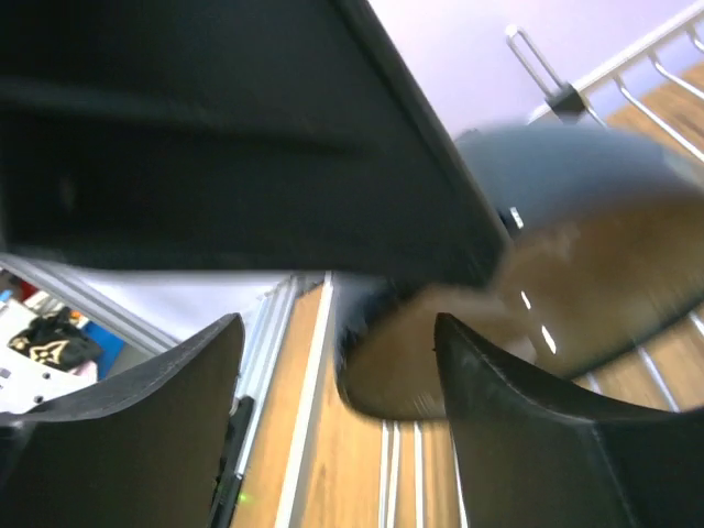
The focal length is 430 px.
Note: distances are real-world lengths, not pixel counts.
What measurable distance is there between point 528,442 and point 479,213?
0.04m

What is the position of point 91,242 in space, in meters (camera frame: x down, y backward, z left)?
(-0.004, -0.064, 0.039)

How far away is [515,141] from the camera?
9.5 cm

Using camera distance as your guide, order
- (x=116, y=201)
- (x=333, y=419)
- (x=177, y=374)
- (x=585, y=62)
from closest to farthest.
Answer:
(x=116, y=201), (x=177, y=374), (x=333, y=419), (x=585, y=62)

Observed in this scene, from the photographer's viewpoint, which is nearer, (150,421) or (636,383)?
(150,421)

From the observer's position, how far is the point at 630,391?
22.1 centimetres

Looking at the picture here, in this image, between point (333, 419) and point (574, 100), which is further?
point (333, 419)

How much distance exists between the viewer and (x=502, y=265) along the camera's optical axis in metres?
0.08

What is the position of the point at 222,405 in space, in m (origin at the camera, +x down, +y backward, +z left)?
(0.039, -0.119, 0.037)

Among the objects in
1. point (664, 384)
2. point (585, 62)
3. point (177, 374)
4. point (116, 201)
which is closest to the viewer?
point (116, 201)

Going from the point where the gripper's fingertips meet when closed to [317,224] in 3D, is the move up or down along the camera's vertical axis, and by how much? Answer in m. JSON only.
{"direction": "up", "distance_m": 0.027}

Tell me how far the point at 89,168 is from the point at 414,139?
0.05 metres

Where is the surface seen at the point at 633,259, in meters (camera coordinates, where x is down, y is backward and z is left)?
(-0.002, -0.101, -0.066)

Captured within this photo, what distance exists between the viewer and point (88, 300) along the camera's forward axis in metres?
0.68

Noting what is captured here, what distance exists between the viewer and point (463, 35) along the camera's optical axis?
1.286 feet

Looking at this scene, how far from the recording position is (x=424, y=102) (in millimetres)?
67

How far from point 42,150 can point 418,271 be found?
6.1 cm

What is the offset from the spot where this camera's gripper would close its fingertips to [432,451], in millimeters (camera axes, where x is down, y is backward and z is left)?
(101, -130, -57)

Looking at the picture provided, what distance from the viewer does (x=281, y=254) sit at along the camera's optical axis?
0.07 metres

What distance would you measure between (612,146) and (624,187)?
0.01 m

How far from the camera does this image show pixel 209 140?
0.07m

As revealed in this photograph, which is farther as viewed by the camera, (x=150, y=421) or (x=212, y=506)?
(x=212, y=506)

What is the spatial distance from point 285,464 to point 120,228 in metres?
0.35

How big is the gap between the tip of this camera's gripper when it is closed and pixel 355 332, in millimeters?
48

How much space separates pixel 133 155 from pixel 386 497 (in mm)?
280

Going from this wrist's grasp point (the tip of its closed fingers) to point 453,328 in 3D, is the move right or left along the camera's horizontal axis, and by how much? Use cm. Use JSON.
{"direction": "right", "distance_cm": 3.4}

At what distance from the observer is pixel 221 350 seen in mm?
119
